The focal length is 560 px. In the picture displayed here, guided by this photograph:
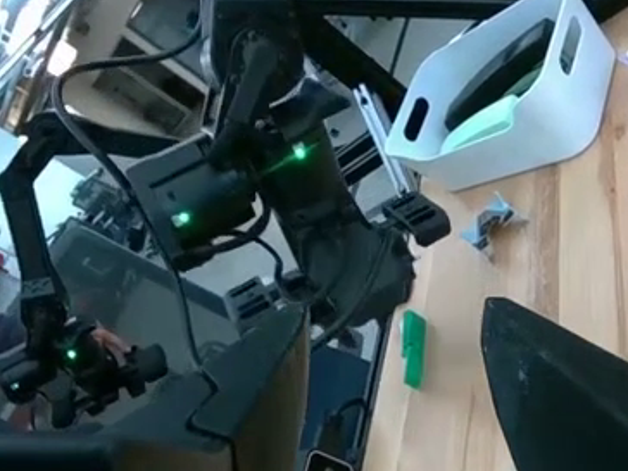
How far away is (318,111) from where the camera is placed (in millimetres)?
356

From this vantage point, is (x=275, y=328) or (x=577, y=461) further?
(x=275, y=328)

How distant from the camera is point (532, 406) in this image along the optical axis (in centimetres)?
8.2

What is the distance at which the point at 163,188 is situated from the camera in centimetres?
34.7

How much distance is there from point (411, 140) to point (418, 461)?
0.317m

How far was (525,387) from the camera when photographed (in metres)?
0.085

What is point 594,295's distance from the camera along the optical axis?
1.196 ft

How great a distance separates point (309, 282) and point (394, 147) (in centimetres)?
23.4

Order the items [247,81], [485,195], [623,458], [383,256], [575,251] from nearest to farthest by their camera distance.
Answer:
1. [623,458]
2. [247,81]
3. [383,256]
4. [575,251]
5. [485,195]

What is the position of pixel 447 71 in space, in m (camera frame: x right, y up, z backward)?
(0.142, 0.174, -0.580)

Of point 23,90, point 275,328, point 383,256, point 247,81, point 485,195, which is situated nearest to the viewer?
point 275,328

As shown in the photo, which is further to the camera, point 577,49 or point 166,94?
point 166,94

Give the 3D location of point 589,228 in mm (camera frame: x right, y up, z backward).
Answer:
(202, 5, -398)

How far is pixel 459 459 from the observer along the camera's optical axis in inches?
15.18

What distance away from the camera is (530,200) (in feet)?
1.535

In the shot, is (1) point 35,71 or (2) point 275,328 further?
(1) point 35,71

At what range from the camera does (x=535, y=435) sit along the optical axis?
82 millimetres

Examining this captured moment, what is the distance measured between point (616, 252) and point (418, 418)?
196 millimetres

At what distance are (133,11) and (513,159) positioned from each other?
503.8cm

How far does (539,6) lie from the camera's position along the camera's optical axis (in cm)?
47.6

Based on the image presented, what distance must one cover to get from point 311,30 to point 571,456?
599mm

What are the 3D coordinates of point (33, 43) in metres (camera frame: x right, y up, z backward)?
(-2.277, 1.561, -4.589)

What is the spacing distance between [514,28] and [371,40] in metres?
3.086
